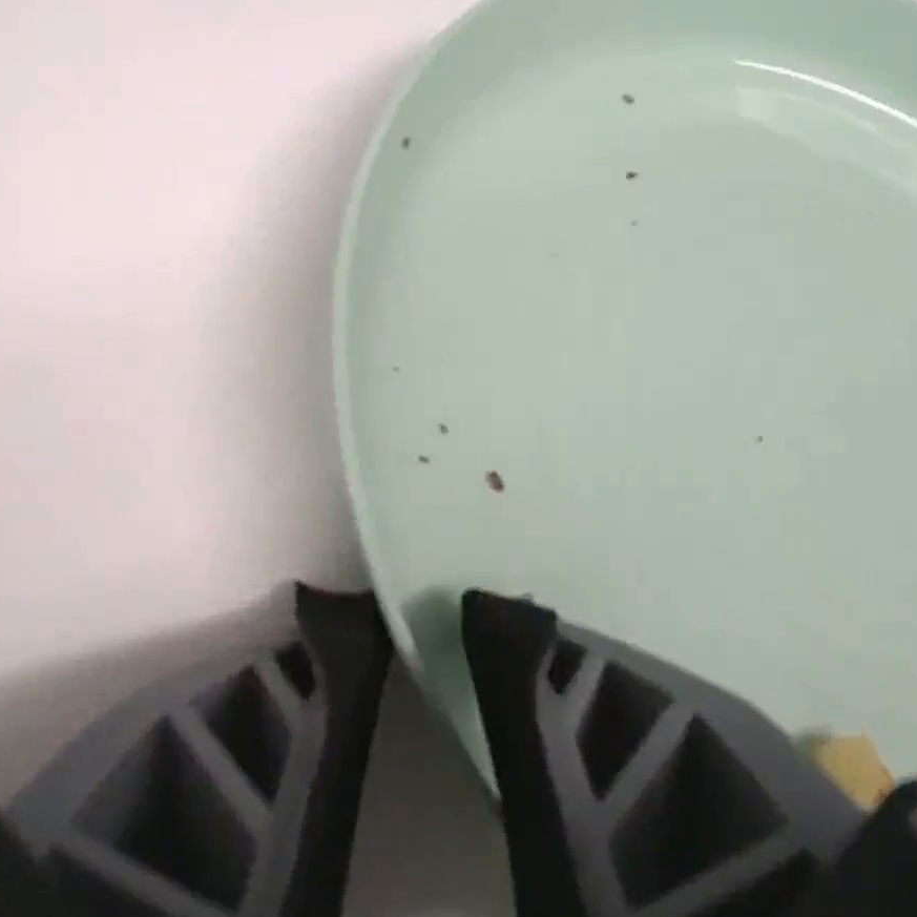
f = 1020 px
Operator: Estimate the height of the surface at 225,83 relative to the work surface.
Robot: 0.0 in
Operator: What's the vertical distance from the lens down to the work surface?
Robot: 4.5 in
